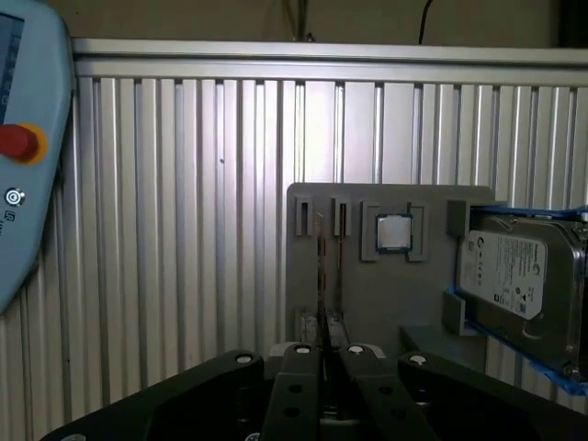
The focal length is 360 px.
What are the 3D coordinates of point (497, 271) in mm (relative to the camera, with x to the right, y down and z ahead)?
(165, 38, 294)

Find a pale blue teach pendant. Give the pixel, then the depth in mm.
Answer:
(28, 138), 304 mm

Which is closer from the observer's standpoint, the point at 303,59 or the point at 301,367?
the point at 301,367

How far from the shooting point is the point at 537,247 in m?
0.250

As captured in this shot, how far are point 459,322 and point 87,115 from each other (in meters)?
0.404

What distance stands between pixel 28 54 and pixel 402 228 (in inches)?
14.61

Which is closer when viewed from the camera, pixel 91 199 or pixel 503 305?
pixel 503 305

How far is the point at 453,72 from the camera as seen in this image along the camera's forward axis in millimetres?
356

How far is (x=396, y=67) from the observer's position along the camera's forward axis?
13.94 inches

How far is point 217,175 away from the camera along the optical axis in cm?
35.9

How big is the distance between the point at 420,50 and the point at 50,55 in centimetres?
33.9

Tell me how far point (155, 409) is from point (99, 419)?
0.012 meters

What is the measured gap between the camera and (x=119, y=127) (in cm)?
35.5

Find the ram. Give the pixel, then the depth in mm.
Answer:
(321, 266), 358 mm

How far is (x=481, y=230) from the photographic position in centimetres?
31.6

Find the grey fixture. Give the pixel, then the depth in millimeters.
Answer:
(367, 294), 363 millimeters

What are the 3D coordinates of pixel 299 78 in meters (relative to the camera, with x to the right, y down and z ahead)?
(0.004, -0.142, 0.352)

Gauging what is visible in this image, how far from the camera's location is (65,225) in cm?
35.9

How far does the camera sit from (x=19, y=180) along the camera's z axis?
1.056ft

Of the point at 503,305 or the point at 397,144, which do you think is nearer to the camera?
the point at 503,305
